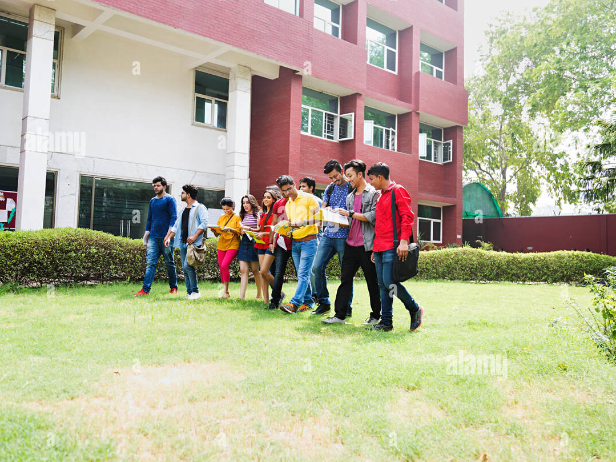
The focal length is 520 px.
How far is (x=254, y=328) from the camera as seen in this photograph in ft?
19.2

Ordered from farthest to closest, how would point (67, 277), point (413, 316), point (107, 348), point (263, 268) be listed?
point (67, 277)
point (263, 268)
point (413, 316)
point (107, 348)

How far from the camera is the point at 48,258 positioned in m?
8.90

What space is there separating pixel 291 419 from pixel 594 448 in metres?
1.66

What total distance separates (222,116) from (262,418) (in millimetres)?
14016

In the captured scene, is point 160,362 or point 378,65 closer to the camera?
point 160,362

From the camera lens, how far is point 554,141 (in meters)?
29.1

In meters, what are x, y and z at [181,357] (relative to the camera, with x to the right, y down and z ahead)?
(-1.11, 1.11, 4.49)

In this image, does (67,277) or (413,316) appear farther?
(67,277)

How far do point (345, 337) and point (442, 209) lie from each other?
18.3 m

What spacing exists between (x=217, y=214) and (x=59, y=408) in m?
12.5

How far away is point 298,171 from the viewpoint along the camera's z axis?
1600cm

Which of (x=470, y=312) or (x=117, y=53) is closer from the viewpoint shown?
(x=470, y=312)

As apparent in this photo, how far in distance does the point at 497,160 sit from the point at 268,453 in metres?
34.4

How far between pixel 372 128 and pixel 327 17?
4.27m

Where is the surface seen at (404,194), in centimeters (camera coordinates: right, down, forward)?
(110, -42, 589)

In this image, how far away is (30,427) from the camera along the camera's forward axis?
2.76 meters

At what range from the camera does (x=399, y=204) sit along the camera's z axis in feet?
19.1

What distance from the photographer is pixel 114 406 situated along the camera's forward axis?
125 inches

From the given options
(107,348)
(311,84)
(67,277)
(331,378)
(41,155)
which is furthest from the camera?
(311,84)

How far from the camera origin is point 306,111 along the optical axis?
1753cm

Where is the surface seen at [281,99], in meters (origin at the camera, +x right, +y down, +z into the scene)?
(-0.80, -4.02, 15.90)

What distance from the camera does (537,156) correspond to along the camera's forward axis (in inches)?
1239
